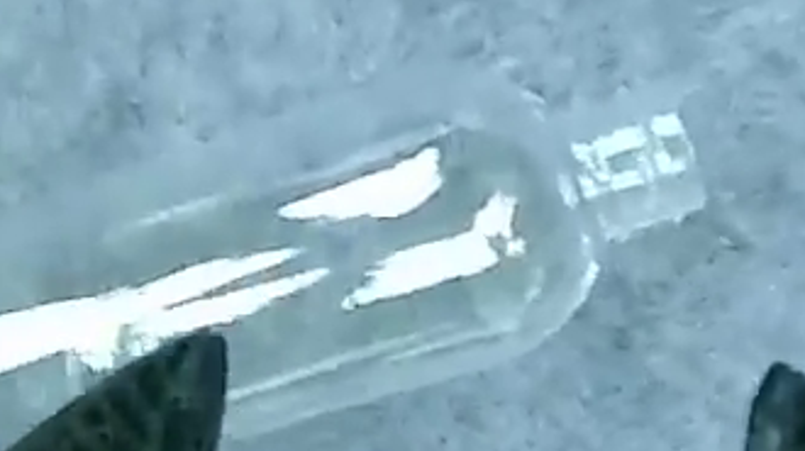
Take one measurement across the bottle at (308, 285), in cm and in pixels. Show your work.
Real size: about 5.0 cm
Edge pixels: (257, 123), (347, 406)
Size in pixels = sqrt((347 - 257)^2 + (406 - 123)^2) = 297 px
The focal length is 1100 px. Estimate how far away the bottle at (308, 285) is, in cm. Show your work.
Depth = focal length * real size / size in pixels = 1100 * 5.0 / 297 = 18.5 cm
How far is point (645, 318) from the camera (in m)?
0.17
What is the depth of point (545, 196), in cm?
16.8
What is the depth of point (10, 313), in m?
0.19
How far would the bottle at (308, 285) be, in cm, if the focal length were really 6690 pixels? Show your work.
Depth = focal length * real size / size in pixels = 6690 * 5.0 / 297 = 112.6 cm
